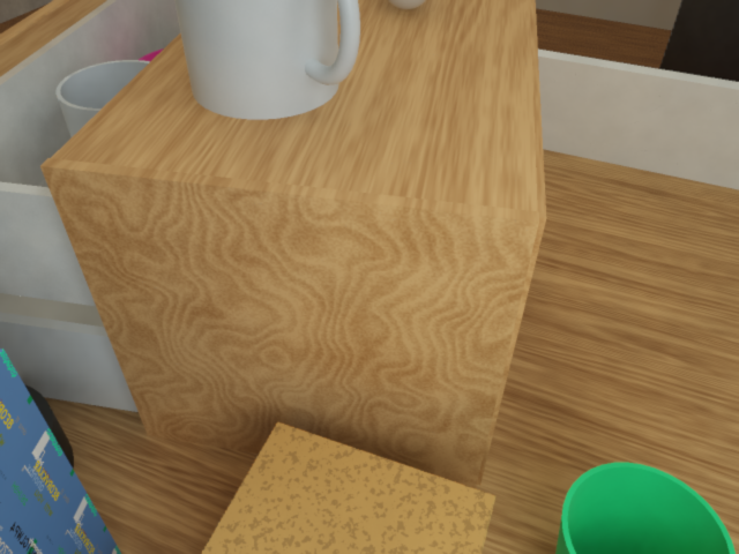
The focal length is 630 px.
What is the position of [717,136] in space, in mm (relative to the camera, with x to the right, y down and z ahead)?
(392, -158, 709)

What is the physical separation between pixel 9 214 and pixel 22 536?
7.09 inches

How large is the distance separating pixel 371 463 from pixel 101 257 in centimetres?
19.6

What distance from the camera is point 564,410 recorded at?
0.504 metres

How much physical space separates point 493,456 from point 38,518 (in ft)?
0.996

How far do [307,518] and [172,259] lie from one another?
0.528 ft

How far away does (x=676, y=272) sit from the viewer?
24.72 inches

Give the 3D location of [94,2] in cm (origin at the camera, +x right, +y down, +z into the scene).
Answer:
(-24.7, -24.6, 56.5)

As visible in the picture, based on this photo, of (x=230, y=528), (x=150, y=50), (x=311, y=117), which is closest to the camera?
(x=230, y=528)

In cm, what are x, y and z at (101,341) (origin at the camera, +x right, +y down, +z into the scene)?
(-18.6, 4.4, 43.6)

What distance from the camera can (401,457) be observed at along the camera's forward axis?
17.41 inches

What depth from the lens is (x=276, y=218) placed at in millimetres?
317

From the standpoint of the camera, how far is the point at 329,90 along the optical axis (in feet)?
1.230

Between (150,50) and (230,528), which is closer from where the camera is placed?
(230,528)

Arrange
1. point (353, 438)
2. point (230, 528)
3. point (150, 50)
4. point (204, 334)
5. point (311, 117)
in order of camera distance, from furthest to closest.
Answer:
point (150, 50)
point (353, 438)
point (204, 334)
point (311, 117)
point (230, 528)

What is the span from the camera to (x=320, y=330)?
36.8cm

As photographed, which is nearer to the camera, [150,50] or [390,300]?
[390,300]

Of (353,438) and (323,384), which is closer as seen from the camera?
(323,384)

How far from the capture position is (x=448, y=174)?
0.320 meters

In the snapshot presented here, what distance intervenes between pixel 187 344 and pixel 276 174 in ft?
0.464

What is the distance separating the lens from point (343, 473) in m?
0.364

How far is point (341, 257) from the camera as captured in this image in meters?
0.327

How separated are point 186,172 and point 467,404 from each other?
214mm
